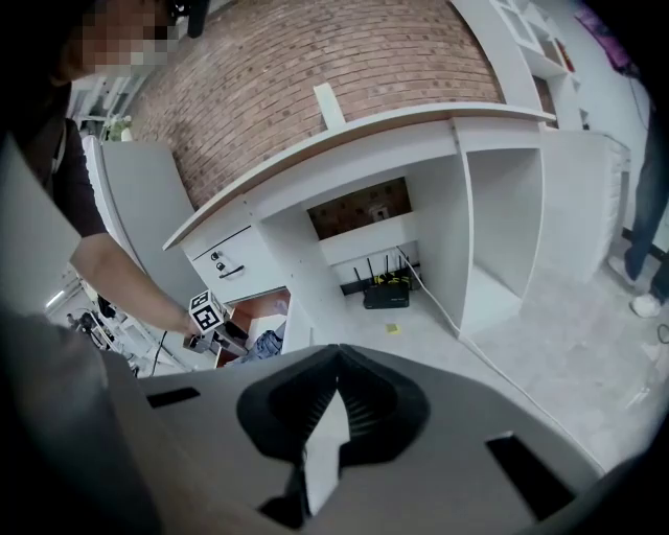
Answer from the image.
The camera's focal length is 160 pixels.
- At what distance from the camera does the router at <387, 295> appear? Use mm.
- 883 mm
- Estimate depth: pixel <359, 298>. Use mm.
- 1010 mm
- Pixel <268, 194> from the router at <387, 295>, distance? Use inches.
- 31 in
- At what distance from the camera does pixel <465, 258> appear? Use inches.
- 15 in
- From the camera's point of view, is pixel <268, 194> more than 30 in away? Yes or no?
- no
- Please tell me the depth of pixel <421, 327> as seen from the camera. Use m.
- 0.68 m
